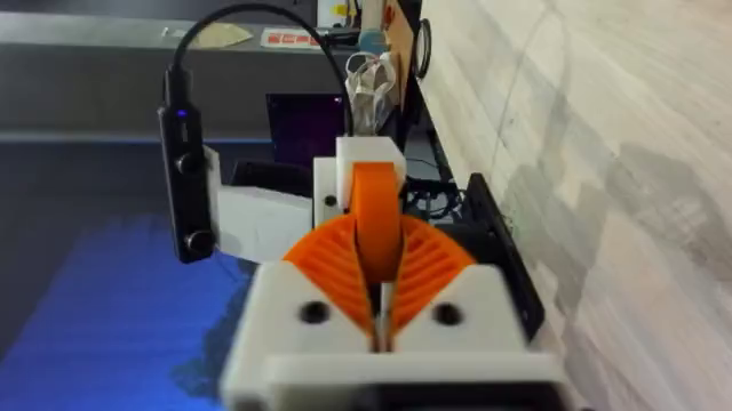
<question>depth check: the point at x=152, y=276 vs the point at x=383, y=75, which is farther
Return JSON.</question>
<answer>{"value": "point at x=152, y=276"}</answer>
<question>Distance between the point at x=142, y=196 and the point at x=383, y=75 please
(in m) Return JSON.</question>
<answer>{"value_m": 1.93}</answer>
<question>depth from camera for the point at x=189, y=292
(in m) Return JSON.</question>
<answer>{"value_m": 2.23}</answer>
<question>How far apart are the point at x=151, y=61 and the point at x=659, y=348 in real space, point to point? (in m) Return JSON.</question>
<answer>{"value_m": 2.91}</answer>
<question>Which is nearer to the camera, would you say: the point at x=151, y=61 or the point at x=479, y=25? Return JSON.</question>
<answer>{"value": "point at x=479, y=25"}</answer>
